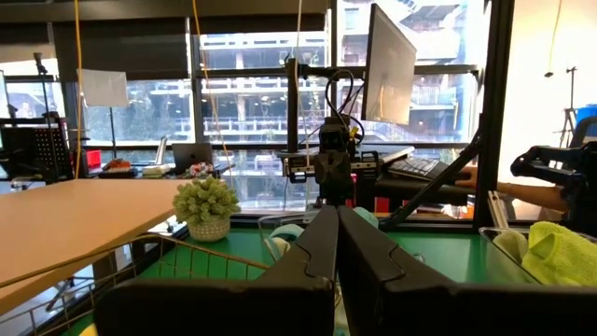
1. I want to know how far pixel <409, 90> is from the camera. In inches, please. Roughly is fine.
53 inches
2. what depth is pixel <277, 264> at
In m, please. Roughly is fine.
0.07 meters
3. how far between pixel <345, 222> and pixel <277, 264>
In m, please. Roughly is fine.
0.03 meters
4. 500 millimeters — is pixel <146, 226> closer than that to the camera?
no
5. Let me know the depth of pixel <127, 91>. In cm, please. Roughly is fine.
329 centimeters
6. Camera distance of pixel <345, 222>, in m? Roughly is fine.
0.09 meters
